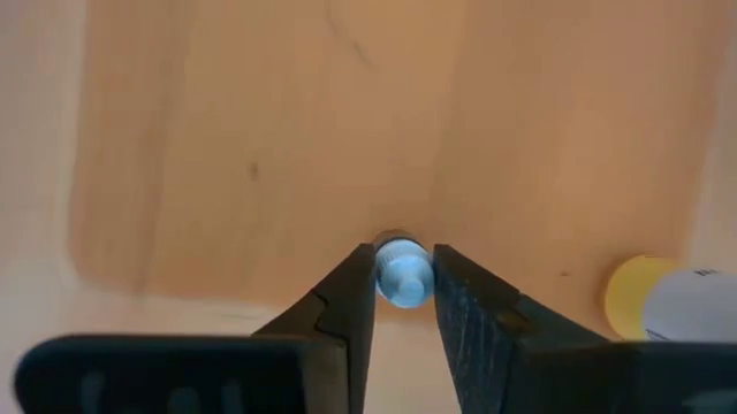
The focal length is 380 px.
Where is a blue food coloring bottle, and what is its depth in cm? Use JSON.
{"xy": [402, 277], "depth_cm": 9.8}
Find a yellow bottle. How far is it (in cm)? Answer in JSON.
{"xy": [637, 297], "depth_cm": 12.7}
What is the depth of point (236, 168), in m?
0.130
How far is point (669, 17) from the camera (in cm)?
14.1
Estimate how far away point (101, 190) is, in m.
0.126
